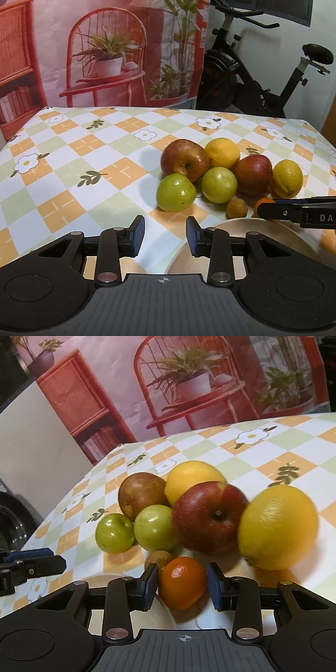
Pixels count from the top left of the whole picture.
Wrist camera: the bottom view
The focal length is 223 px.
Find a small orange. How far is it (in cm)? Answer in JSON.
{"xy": [182, 582], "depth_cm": 13.2}
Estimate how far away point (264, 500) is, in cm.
14.0
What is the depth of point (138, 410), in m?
0.785
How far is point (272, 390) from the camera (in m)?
0.838
